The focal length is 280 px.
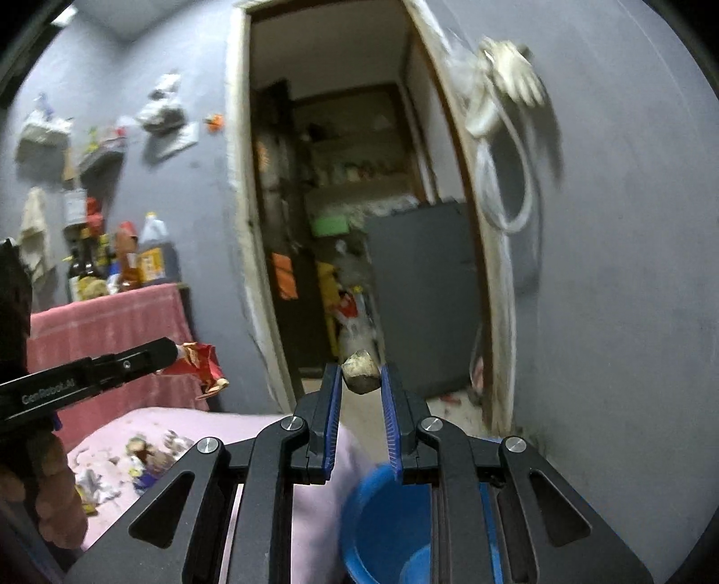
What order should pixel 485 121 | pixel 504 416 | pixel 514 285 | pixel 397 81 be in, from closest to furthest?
pixel 485 121 → pixel 514 285 → pixel 504 416 → pixel 397 81

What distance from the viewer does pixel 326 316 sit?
1.703 m

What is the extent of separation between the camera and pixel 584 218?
43.4cm

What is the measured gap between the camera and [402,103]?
1712 millimetres

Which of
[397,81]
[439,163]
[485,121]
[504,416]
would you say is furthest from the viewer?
[397,81]

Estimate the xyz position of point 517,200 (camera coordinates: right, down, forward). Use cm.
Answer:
(45.9, -28.3, 65.9)

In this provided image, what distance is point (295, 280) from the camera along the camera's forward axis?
1.595 metres

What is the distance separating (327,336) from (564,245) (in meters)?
1.391

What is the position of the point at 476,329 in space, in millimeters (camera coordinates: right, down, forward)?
(523, 133, 1124)

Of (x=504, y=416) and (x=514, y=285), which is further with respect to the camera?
(x=504, y=416)

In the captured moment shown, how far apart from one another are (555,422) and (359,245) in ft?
4.695

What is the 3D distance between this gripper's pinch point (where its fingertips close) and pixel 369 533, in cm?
31.5

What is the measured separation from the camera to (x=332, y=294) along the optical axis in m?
1.712

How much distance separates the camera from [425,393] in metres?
1.189

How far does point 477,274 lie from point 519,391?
0.424 metres

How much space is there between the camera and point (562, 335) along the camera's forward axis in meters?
0.596

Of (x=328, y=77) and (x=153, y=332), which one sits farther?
(x=328, y=77)

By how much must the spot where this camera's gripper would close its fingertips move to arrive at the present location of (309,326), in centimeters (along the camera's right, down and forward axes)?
(-28.1, 12.4, 150.6)

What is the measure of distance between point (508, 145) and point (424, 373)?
95.7cm

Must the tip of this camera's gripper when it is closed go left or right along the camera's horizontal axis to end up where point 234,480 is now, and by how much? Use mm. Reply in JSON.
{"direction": "left", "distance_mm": 34}

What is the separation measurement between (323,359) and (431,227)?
1.023 meters

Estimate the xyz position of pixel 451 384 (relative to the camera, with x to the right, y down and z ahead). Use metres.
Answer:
(0.433, 0.388, 1.172)

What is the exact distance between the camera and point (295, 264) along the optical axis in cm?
158.1

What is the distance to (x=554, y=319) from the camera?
2.061 feet

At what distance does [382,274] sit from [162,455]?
97.0 centimetres

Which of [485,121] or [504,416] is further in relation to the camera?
[504,416]

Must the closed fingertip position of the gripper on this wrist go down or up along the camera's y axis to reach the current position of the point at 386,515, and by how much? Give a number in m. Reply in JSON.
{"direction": "down", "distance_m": 0.281}
